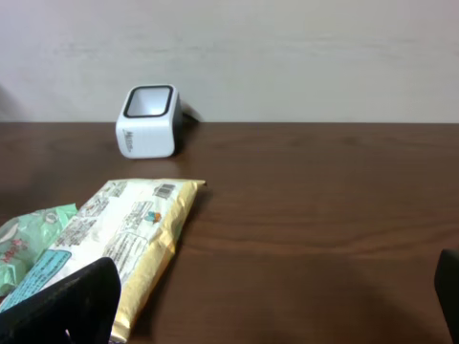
**Question:** If the end effector travels 20 cm straight along where it's pointed, does it stop short of the green packet at pixel x=3, y=258?
**Answer:** No

**Question:** I'm aiming for the green packet at pixel x=3, y=258: left or right from here?
**Answer:** Left

